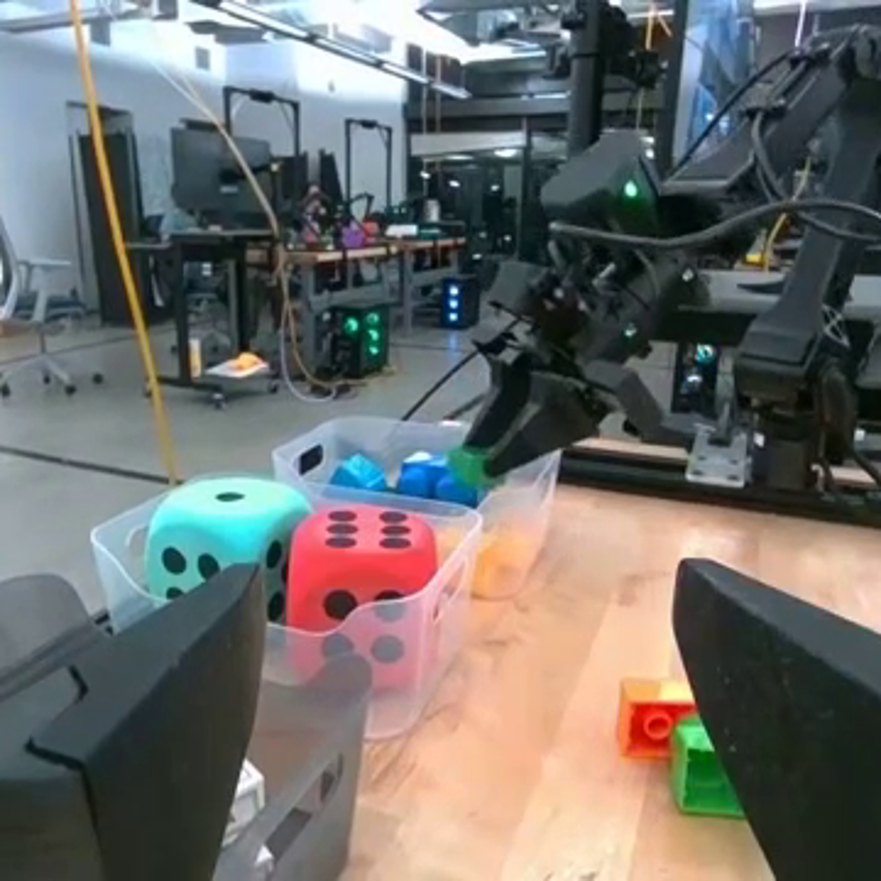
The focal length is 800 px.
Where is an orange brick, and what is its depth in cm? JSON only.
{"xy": [654, 698], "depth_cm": 39.1}
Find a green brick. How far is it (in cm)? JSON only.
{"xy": [703, 786], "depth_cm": 35.4}
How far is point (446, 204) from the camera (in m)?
5.270
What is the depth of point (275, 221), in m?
4.106
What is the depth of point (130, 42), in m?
5.270
